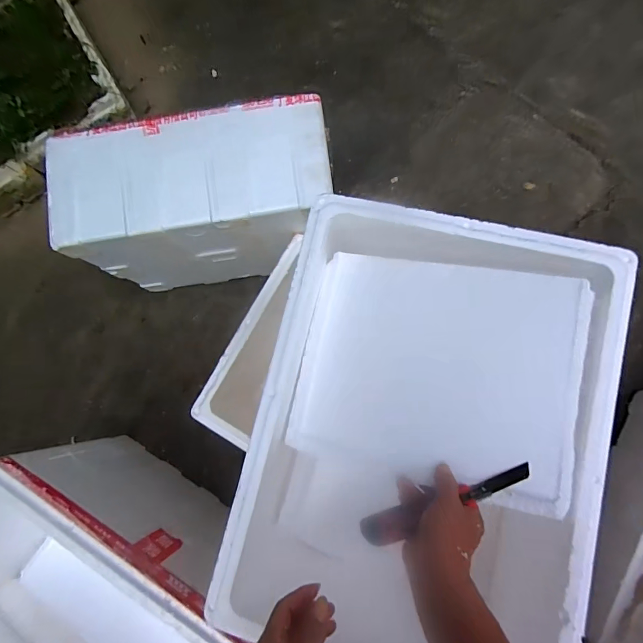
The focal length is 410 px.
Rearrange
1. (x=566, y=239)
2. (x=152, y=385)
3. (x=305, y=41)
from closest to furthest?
(x=566, y=239) < (x=152, y=385) < (x=305, y=41)

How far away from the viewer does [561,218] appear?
3.772ft

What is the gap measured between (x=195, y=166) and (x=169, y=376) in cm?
58.6

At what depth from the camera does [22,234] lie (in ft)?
4.094

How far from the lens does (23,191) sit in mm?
1166

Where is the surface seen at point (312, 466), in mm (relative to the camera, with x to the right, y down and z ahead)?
(-16, 262, 741)

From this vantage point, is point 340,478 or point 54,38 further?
point 54,38

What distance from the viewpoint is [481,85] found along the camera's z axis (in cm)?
119.8

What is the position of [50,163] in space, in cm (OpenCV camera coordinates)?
(-52.7, -30.7, 79.7)

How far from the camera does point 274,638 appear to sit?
15.68 inches

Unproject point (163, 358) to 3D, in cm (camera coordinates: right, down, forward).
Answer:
(-44.4, 10.4, 114.8)

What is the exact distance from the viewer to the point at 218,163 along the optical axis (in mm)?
787

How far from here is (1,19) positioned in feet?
3.549

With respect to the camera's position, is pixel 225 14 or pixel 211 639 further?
pixel 225 14

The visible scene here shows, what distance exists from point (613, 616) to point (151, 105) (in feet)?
5.601

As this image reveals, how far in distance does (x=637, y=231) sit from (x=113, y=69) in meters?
1.615

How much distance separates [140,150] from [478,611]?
880mm

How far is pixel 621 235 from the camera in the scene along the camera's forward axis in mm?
1138

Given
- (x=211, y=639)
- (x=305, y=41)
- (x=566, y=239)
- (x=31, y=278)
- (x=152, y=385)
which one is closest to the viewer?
(x=566, y=239)

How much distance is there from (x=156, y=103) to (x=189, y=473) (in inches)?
43.74

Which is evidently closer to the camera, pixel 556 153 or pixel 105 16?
pixel 556 153

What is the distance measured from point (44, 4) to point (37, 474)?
1.303 meters

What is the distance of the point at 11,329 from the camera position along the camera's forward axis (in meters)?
1.287
